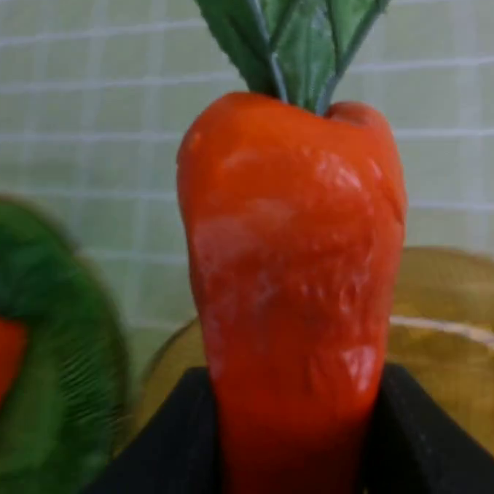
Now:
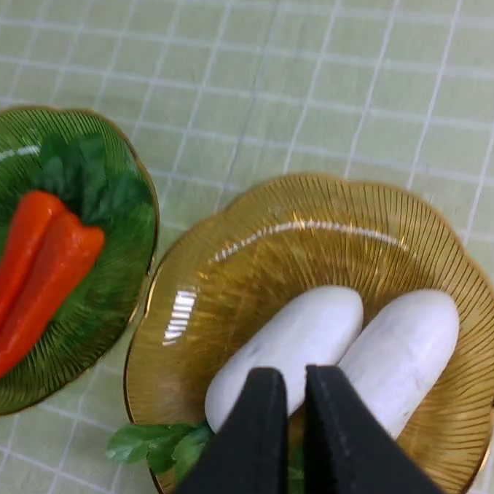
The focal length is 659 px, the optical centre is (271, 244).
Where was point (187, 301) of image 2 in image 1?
hidden
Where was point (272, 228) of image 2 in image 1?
hidden
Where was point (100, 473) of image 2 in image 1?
out of view
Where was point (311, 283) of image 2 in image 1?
hidden
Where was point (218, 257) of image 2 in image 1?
hidden
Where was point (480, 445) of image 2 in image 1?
out of view
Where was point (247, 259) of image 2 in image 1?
hidden
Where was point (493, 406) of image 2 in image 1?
out of view
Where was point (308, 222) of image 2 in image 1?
hidden
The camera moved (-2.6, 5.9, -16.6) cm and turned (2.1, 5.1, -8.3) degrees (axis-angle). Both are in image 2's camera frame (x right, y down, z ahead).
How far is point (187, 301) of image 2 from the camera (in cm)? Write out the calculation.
In image 1: hidden, so can't triangulate
Depth ≈ 46.7 cm
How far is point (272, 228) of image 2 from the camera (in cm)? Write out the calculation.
In image 1: hidden, so can't triangulate
Depth ≈ 45.9 cm
